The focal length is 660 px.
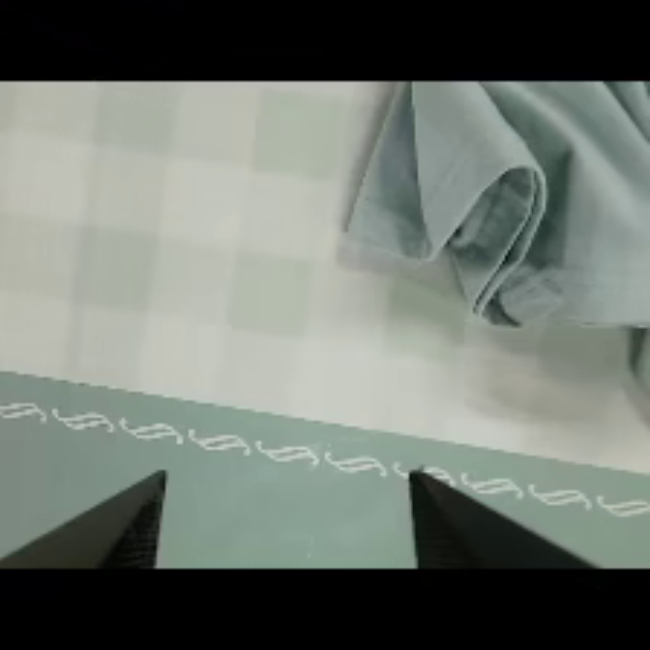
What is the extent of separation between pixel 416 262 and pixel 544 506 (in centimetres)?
14.3

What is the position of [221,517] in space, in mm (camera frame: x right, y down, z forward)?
(-32, 83, 350)

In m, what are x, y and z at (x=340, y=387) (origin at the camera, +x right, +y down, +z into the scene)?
(0.030, 0.014, 0.344)

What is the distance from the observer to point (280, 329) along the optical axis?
0.344 meters

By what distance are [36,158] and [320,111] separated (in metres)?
0.147

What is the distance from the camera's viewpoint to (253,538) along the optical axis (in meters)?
0.350

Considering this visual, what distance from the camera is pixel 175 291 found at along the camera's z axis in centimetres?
34.4

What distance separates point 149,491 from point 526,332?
237mm

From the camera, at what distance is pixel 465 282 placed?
13.41 inches

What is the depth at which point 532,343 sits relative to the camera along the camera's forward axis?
34.2 centimetres

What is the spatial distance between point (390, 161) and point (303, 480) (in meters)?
0.169

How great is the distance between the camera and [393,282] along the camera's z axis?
341mm

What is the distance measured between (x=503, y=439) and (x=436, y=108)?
17.0 cm

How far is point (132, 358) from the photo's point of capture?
1.137 feet

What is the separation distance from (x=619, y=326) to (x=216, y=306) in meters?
0.206

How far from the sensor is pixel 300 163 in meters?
0.338

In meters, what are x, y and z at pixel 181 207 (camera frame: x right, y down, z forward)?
(-0.052, -0.079, 0.341)

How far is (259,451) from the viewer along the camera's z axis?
34.7cm
